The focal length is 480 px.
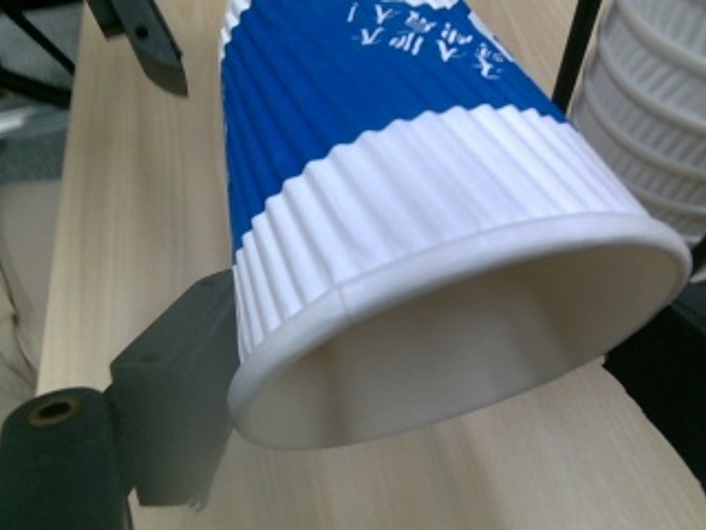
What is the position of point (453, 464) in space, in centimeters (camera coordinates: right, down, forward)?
(3.5, 7.0, 16.5)

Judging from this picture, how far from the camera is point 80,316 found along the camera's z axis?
0.214 meters

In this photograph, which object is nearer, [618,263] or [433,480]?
[618,263]

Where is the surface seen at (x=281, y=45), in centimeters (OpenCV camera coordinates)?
(-1.0, -3.1, 6.8)

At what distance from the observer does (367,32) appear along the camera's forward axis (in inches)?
2.45

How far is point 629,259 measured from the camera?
6.5 cm

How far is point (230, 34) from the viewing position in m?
0.081

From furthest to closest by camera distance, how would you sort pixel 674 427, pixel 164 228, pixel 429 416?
1. pixel 164 228
2. pixel 429 416
3. pixel 674 427

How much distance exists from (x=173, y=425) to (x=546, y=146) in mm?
59

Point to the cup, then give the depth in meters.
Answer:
(387, 142), 0.053 meters

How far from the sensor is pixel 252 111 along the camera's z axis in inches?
2.64

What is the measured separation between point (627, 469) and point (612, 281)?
119 mm

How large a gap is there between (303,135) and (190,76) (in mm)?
262

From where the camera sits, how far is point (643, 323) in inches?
3.04

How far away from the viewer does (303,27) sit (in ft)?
0.219

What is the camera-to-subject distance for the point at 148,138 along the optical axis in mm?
264

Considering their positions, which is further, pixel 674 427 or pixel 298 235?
pixel 674 427

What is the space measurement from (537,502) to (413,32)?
15.5 centimetres
